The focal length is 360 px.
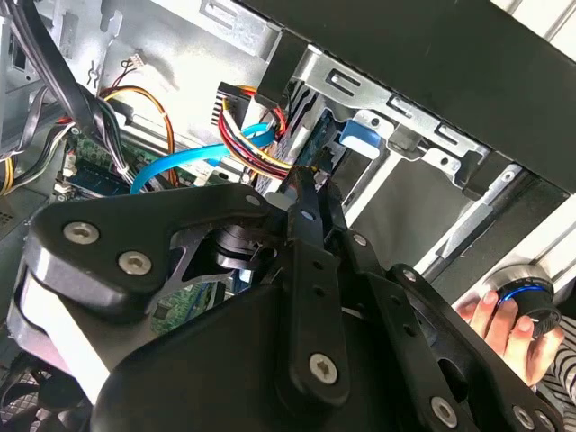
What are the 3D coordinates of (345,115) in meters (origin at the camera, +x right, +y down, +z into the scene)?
(0.024, -0.040, 0.145)

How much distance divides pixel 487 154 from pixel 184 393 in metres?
0.14

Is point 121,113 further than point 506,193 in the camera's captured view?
Yes

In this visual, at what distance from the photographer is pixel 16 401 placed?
0.32m

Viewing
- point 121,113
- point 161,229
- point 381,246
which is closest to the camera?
point 161,229

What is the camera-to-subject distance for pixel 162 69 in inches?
11.09

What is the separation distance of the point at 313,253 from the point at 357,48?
68mm

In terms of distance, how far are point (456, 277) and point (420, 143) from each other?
0.07m

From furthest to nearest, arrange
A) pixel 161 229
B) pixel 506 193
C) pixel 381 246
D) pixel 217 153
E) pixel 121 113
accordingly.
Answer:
pixel 121 113, pixel 381 246, pixel 217 153, pixel 506 193, pixel 161 229

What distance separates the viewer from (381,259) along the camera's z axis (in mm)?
251

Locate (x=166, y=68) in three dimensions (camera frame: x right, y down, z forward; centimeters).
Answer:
(-9.4, -11.5, 28.1)

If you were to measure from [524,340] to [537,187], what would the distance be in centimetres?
28.6

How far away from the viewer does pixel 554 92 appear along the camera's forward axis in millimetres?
121

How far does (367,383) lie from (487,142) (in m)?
0.10

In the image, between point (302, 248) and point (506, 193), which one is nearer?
point (302, 248)

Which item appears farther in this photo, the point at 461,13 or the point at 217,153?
the point at 217,153

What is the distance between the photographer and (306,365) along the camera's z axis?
6.2 cm

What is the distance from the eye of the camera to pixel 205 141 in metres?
0.31

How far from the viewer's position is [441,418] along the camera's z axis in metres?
0.06

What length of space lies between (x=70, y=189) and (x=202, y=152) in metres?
0.17

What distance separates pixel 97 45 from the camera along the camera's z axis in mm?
218

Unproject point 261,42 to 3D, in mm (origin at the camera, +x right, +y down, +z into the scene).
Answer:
(-8, -57, 118)

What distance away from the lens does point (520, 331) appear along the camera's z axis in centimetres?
34.9
